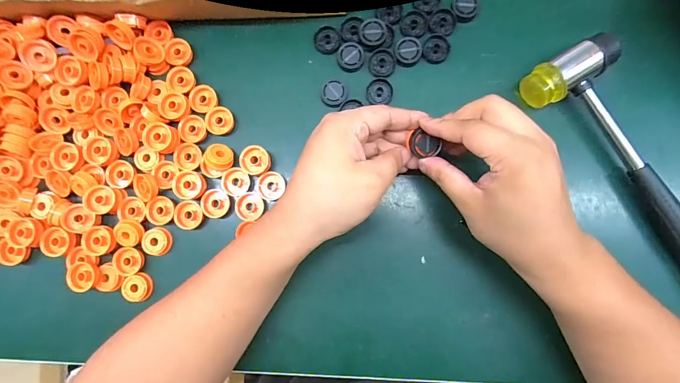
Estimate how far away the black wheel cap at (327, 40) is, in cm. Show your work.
Edge pixels: (328, 26), (328, 54)
Physical span ≈ 2.7 cm
Span in the image = 54 - 26 = 28 px
Focal length ≈ 350 px
Distance = focal length × physical span / span in the image = 350 × 2.7 / 28 = 33.8 cm
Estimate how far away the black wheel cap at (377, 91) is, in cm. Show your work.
Edge pixels: (365, 91), (393, 91)
Physical span ≈ 2.6 cm
Span in the image = 393 - 365 = 28 px
Distance = focal length × physical span / span in the image = 350 × 2.6 / 28 = 32.5 cm
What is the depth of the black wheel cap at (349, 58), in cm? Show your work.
Edge pixels: (350, 42), (350, 72)
Physical span ≈ 2.8 cm
Span in the image = 72 - 42 = 30 px
Distance = focal length × physical span / span in the image = 350 × 2.8 / 30 = 32.7 cm
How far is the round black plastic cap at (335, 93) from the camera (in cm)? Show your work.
Edge pixels: (334, 80), (334, 107)
Physical span ≈ 2.5 cm
Span in the image = 107 - 80 = 27 px
Distance = focal length × physical span / span in the image = 350 × 2.5 / 27 = 32.4 cm
